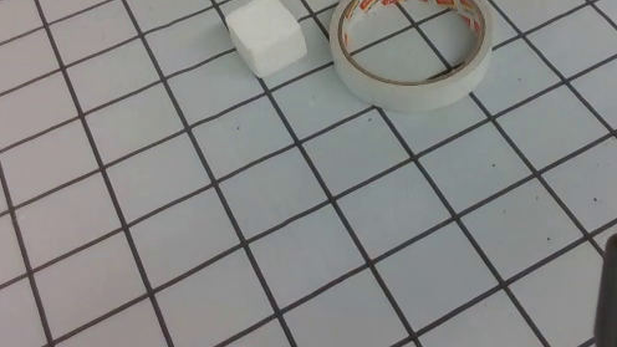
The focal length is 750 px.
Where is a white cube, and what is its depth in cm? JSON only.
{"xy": [266, 35], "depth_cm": 41.9}
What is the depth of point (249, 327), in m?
0.34
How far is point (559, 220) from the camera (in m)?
0.37
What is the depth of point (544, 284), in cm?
34.9
